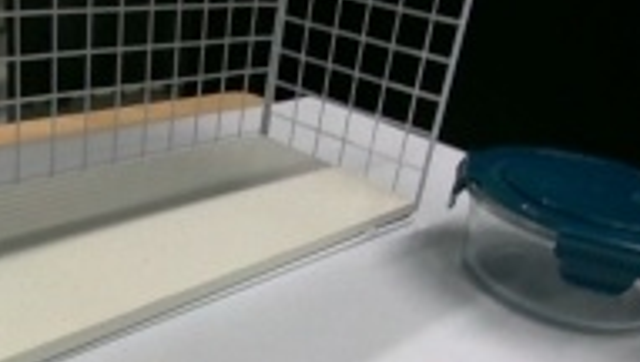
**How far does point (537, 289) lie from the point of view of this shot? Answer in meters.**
0.456

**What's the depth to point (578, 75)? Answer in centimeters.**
86.2

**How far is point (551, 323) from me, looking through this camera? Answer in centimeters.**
43.6

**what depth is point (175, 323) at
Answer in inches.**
14.2

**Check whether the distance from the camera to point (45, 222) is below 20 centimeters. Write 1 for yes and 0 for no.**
0

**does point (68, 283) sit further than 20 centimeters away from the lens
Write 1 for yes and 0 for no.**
1

